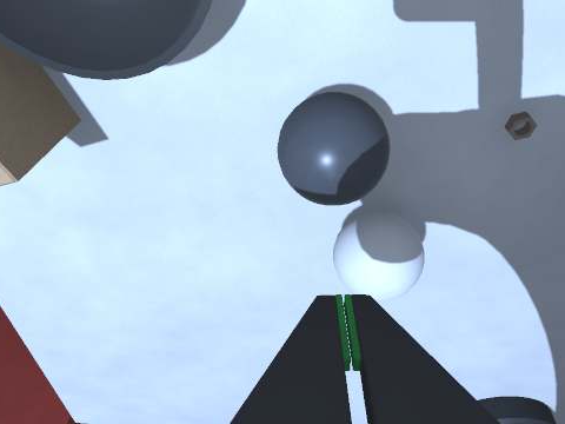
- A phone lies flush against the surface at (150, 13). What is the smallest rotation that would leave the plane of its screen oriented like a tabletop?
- 43 deg.
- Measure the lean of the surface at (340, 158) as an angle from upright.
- 67 deg.
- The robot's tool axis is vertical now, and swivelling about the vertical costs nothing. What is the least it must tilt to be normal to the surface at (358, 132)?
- 51 deg.
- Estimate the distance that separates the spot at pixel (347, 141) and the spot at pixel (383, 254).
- 58 millimetres.
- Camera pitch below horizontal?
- 49 deg.
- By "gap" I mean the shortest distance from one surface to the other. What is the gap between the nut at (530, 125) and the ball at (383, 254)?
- 56 millimetres.
